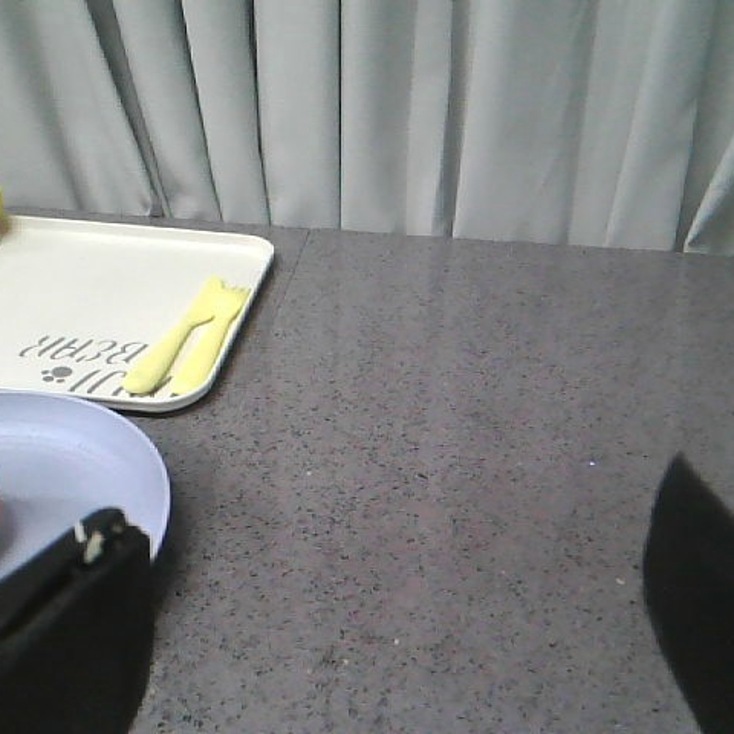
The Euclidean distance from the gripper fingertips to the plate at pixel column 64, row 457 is 37 centimeters.
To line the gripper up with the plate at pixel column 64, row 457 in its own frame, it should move 19 centimeters to the left and 14 centimeters down.
